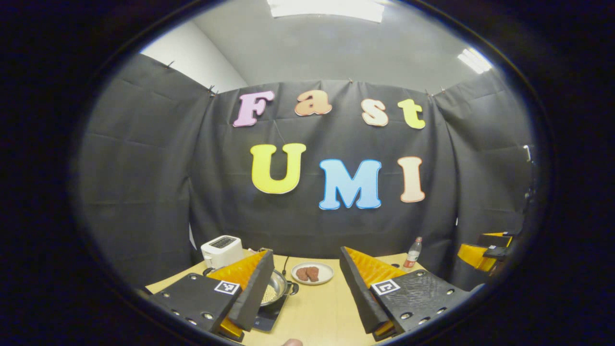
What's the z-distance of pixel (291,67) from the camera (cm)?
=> From the lens, pixel (291,67) is about 163 cm away.
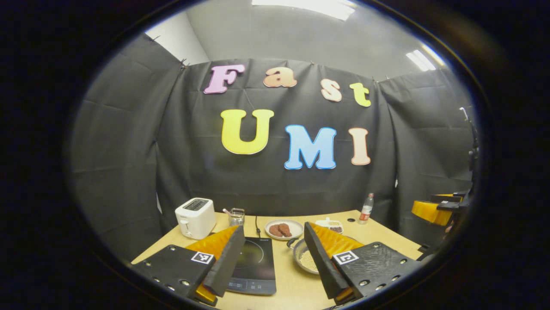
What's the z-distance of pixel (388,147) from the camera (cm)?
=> From the lens, pixel (388,147) is about 92 cm away.
